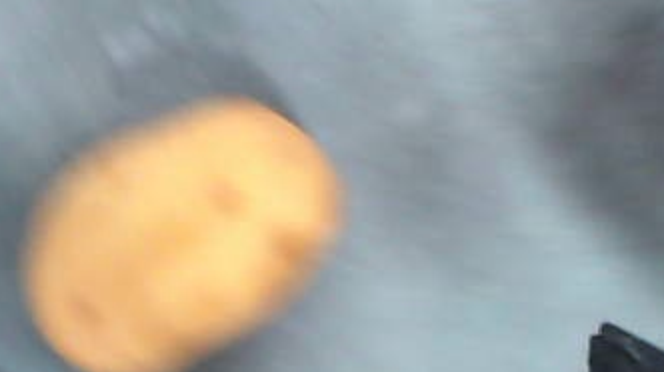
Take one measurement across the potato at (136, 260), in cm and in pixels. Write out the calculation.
Real size ≈ 9.4 cm
Endpoints: (35, 321), (320, 151)
Size in pixels = sqrt((320 - 35)^2 + (321 - 151)^2) = 332 px
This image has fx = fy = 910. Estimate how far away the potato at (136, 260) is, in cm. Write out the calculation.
Distance = focal length * real size / size in pixels = 910 * 9.4 / 332 = 25.8 cm
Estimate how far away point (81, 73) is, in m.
0.310
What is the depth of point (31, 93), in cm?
30.9
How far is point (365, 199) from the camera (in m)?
0.294
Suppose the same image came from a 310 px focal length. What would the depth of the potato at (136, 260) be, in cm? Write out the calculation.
Distance = focal length * real size / size in pixels = 310 * 9.4 / 332 = 8.8 cm
